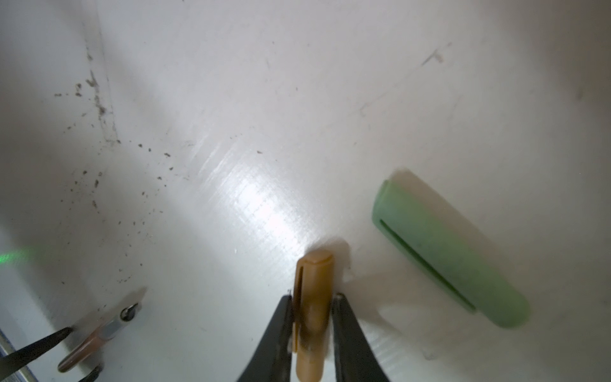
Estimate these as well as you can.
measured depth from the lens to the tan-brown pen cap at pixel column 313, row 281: 9 centimetres
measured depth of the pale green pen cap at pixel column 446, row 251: 7 centimetres
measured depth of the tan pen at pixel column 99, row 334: 15 centimetres
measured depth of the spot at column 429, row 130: 7 centimetres
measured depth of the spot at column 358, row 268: 9 centimetres
